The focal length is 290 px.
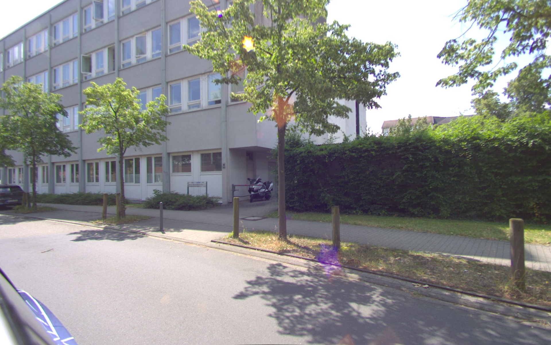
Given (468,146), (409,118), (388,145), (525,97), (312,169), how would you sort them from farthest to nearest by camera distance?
1. (409,118)
2. (525,97)
3. (312,169)
4. (388,145)
5. (468,146)

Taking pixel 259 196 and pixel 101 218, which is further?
pixel 259 196

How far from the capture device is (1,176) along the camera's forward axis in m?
29.5

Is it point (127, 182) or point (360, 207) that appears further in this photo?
point (127, 182)

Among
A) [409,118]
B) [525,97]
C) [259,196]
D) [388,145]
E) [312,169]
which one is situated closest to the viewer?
[388,145]

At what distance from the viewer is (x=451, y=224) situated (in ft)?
25.1

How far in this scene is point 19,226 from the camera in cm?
1015

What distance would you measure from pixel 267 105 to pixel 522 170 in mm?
7896

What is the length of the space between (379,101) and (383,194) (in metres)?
5.18

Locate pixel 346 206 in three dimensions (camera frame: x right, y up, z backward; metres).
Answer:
(2.91, -1.32, -11.05)

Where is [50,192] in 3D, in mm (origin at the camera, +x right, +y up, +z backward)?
(-18566, -1728, -24051)

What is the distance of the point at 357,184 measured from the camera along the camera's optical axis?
10.4 meters

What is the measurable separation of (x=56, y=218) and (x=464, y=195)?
15.5 metres

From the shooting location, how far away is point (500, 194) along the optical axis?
907cm

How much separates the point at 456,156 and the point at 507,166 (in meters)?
1.31

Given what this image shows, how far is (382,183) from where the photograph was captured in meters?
9.90

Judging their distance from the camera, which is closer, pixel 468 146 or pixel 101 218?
pixel 468 146

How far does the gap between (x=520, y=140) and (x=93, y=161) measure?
24.5 meters

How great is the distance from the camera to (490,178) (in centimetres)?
851

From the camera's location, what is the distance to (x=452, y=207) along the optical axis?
8.97 metres

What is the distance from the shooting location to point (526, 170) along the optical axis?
842cm

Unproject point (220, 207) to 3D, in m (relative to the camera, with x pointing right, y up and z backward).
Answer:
(-2.44, -1.67, -13.77)

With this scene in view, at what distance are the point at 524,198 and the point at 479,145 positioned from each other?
1855 mm
